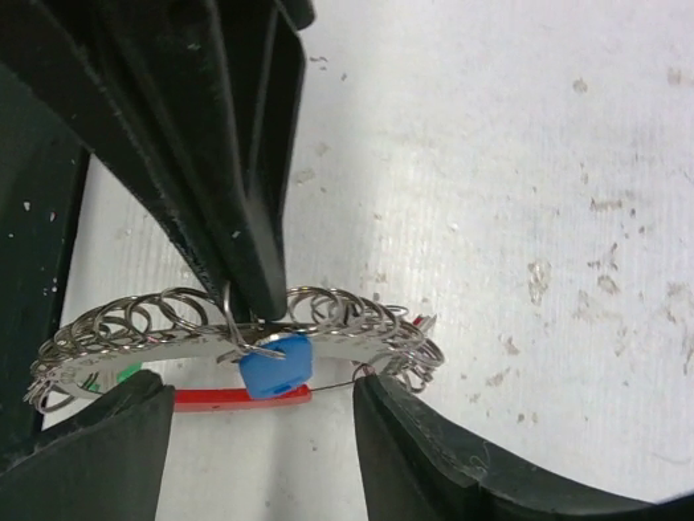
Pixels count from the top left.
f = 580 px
| the blue key at [273, 377] along-axis offset from fingertips | 11 millimetres. |
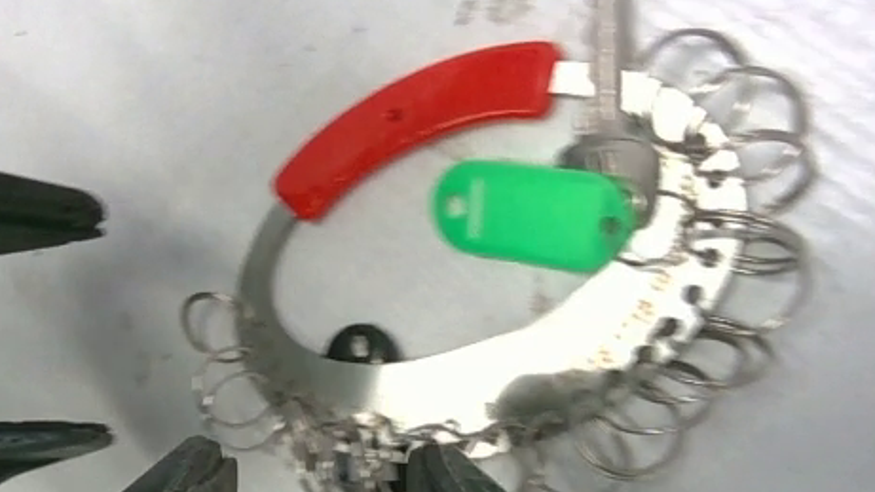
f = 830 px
| the green key at [526, 213] along-axis offset from fingertips | 63 millimetres. |
